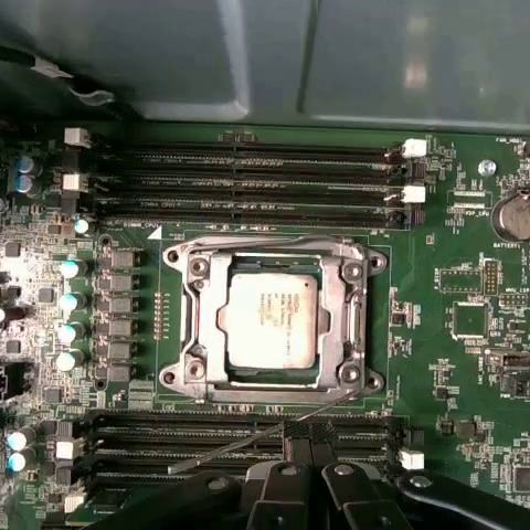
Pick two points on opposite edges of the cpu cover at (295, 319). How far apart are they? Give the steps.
True span ~ 8.3 cm
Edge pixels: (181, 318), (364, 321)
Span in pixels = sqrt((364 - 181)**2 + (321 - 318)**2) = 183 px
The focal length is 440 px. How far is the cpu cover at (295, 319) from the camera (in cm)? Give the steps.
Distance from the camera = focal length * true span / span in pixels = 440 * 8.3 / 183 = 20.0 cm
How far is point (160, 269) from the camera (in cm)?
20.2
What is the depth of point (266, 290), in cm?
19.5
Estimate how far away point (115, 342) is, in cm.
19.5
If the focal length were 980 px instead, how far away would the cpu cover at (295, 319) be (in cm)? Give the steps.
Distance from the camera = focal length * true span / span in pixels = 980 * 8.3 / 183 = 44.4 cm
